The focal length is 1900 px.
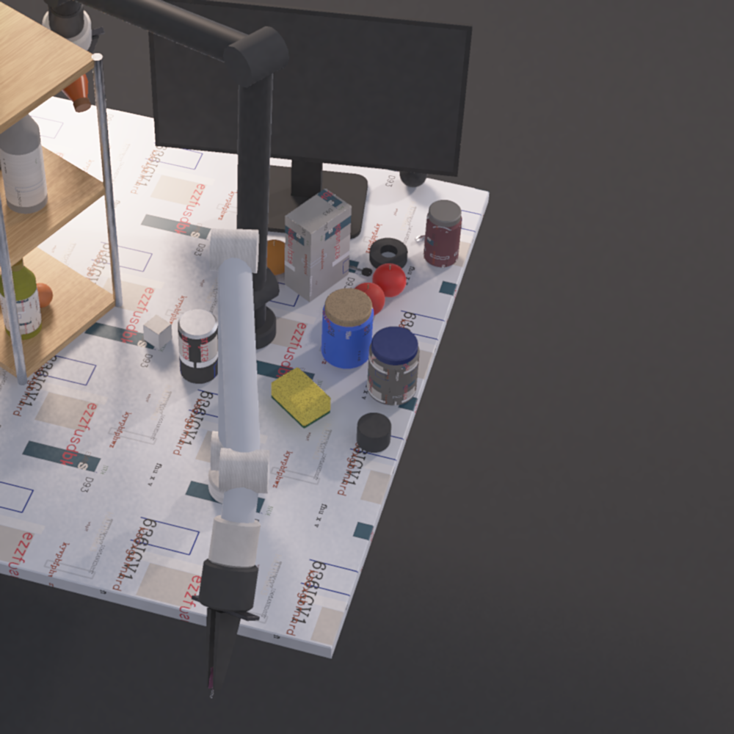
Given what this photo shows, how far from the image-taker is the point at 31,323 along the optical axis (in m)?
3.21

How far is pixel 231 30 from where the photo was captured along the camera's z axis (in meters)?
2.82

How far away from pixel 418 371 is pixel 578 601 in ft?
2.52

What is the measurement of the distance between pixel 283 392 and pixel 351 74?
56.4cm

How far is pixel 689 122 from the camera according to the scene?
465.0cm

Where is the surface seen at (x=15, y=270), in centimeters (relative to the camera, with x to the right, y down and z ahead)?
(-57.7, -15.8, 312.7)

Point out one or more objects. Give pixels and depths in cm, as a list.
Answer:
- cylinder [373, 432]: 309.5 cm
- sponge [300, 397]: 313.9 cm

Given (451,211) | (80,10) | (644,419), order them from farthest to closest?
1. (644,419)
2. (451,211)
3. (80,10)

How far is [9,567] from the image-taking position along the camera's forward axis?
9.660 ft

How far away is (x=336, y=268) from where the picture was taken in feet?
10.95

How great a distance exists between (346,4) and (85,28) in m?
1.83

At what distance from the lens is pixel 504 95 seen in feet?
15.39

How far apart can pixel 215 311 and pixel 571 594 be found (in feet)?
3.09

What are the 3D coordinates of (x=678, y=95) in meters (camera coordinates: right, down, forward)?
(0.771, -0.671, 4.714)

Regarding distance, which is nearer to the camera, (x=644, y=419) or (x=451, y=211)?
(x=451, y=211)

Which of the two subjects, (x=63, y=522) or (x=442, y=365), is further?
(x=442, y=365)

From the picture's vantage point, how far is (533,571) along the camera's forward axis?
3743 mm

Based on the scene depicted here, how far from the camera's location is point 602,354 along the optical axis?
4.13 meters
